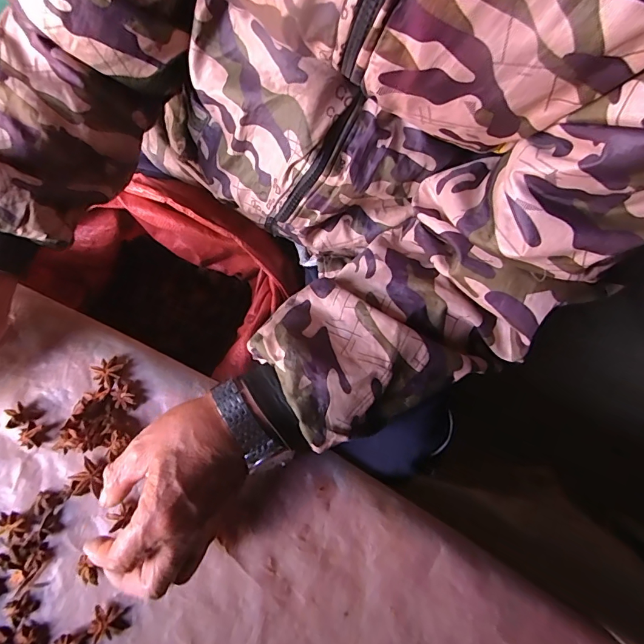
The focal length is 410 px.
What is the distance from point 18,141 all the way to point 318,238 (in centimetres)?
25.3

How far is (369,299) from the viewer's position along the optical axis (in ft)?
1.070

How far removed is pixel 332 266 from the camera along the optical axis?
1.309 feet

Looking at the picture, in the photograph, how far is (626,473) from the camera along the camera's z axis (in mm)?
1071

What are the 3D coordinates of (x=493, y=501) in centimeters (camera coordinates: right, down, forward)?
(22.2, 23.3, 56.9)

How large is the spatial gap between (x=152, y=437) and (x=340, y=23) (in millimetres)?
272

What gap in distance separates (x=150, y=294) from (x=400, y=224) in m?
0.427

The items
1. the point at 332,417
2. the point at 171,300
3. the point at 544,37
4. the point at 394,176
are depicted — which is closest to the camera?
the point at 544,37

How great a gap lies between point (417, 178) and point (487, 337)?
137mm

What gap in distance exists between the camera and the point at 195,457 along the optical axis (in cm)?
27.7

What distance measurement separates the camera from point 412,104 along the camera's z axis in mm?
236

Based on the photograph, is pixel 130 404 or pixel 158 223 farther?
pixel 158 223

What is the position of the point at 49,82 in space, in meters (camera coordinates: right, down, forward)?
(-0.211, -0.186, 0.301)

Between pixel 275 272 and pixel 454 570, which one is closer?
pixel 454 570

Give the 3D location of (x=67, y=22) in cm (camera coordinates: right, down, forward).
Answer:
(-18.2, -21.4, 27.6)

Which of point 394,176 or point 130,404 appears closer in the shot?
point 394,176

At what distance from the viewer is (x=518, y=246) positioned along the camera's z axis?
0.262 metres

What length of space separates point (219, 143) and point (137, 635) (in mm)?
409

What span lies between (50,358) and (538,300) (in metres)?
0.408

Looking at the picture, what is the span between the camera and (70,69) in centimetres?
30.5

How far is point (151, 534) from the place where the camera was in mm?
263

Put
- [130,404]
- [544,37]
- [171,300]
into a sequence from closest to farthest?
[544,37], [130,404], [171,300]

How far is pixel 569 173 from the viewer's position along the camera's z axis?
219mm
